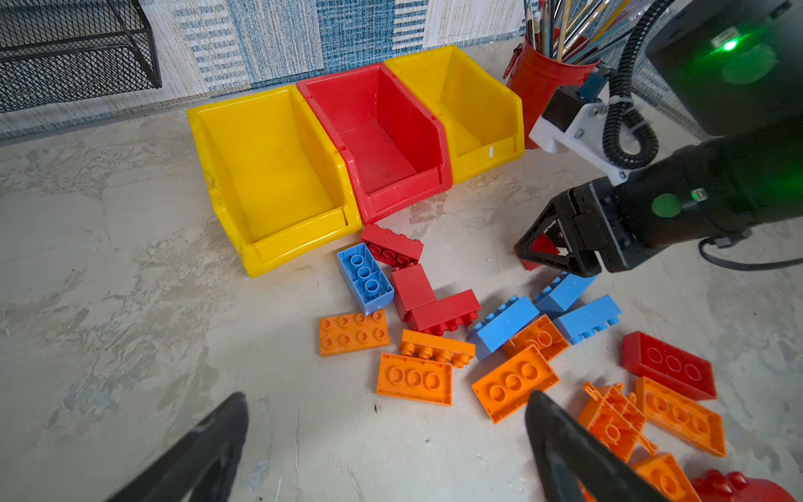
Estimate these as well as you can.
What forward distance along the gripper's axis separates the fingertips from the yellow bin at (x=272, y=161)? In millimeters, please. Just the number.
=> 317
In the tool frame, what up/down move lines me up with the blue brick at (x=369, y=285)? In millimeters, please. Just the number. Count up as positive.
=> -70
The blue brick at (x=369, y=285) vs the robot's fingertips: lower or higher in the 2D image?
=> Higher
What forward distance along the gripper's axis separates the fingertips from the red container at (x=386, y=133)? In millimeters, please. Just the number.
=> 373
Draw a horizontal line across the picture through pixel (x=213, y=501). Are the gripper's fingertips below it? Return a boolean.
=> False
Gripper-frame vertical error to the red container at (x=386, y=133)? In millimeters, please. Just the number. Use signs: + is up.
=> 36
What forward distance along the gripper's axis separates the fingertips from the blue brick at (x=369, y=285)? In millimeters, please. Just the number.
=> 166
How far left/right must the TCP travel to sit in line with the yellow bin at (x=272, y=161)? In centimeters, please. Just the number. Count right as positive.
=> -14.5
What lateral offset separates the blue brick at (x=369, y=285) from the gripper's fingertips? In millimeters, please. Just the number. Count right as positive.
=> -13
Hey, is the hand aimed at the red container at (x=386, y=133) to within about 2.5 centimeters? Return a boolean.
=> False
